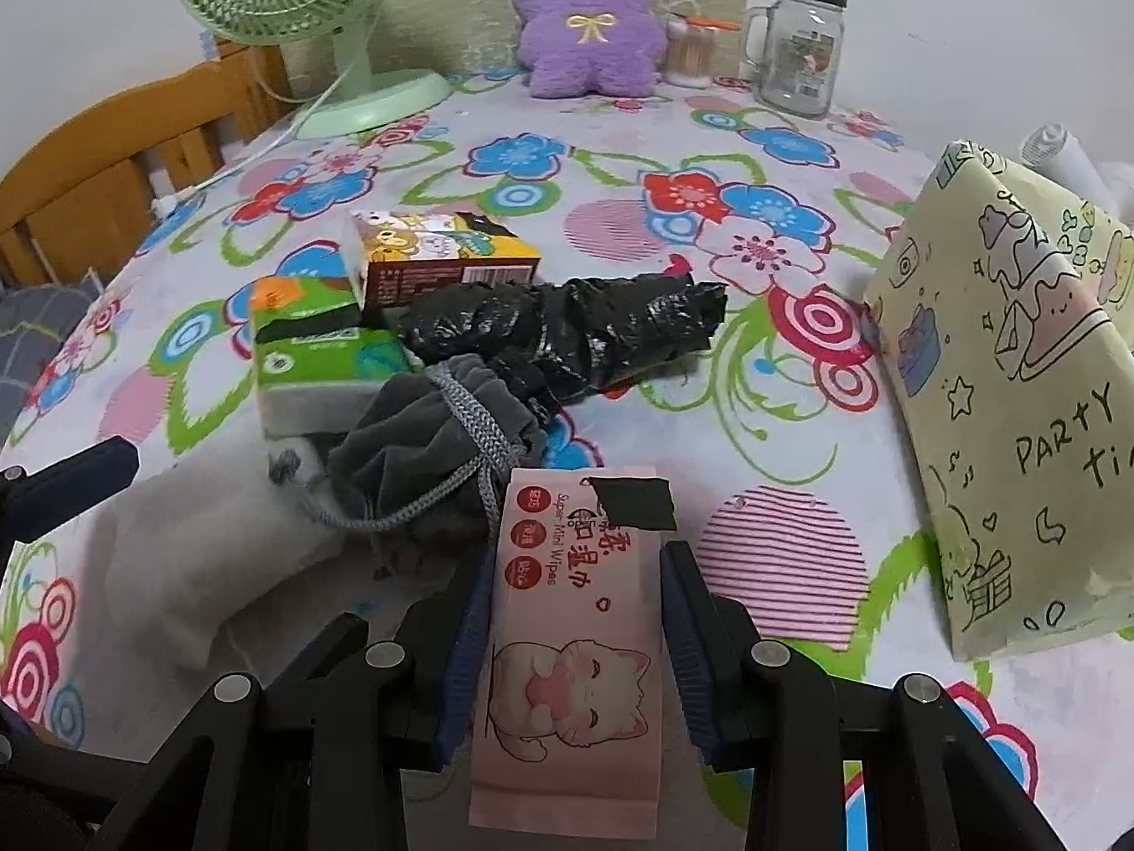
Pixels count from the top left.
1. With y growing downward, would a filter keeping objects whose y is smaller than the y of the purple plush toy keep the gray drawstring pouch?
no
2. Does reaching the gray drawstring pouch with the camera take a longer move than reaching the purple plush toy?
no
3. If y increases upward from the bottom of the image, is the y of the purple plush toy minus the y of the gray drawstring pouch positive or negative?
positive
